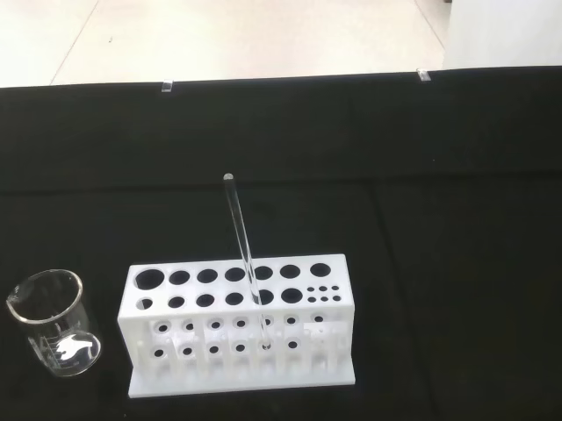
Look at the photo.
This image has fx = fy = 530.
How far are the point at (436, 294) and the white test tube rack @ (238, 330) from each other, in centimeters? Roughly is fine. 24 centimeters
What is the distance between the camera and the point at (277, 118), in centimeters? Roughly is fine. 95 centimeters
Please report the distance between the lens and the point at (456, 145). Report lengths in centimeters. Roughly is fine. 87 centimeters
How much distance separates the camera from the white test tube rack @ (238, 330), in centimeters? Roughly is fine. 56 centimeters
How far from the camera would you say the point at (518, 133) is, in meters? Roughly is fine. 0.90 meters
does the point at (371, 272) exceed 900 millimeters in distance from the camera nope
